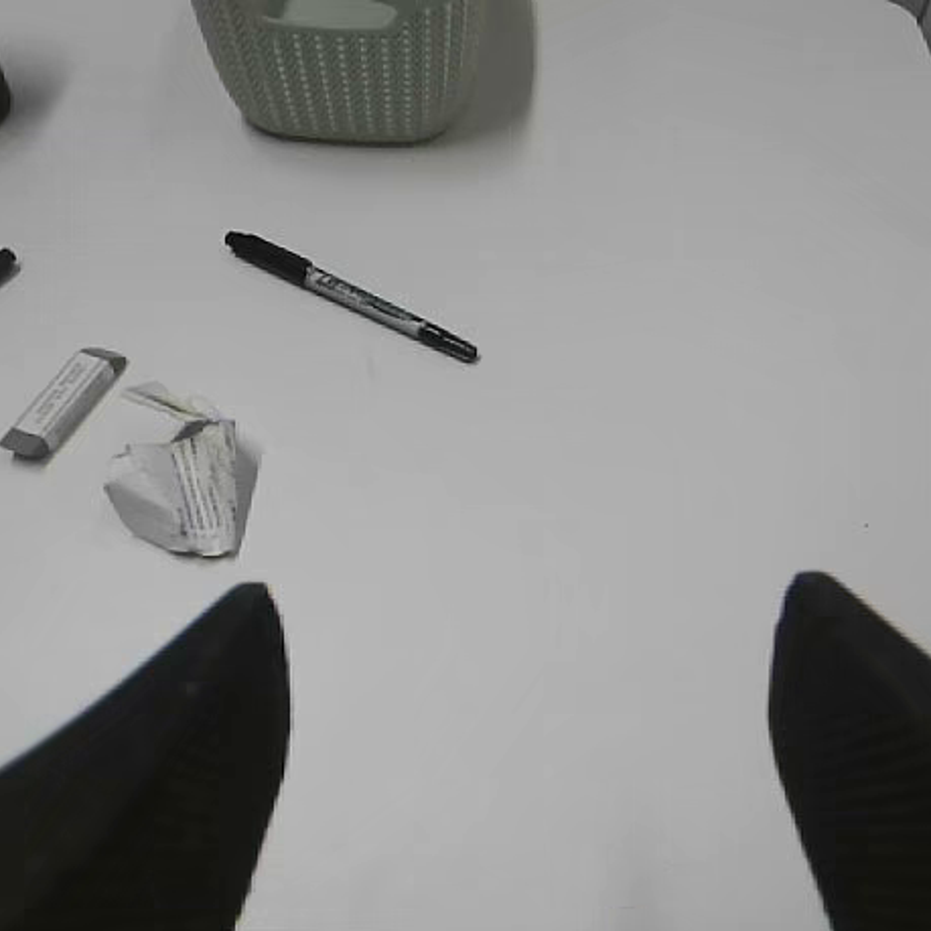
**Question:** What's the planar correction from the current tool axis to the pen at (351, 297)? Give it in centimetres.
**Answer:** 7.9 centimetres left, 5.3 centimetres down

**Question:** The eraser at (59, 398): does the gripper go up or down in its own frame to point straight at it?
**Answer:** down

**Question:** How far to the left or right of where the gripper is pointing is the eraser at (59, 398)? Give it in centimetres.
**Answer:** 19.0 centimetres left

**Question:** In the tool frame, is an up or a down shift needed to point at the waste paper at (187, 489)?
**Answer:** down

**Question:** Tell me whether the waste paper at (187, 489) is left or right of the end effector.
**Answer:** left

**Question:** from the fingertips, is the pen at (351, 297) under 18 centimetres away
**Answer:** no

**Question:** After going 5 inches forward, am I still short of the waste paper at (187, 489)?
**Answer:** yes

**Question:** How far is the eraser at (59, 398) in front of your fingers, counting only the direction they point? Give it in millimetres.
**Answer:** 287 millimetres

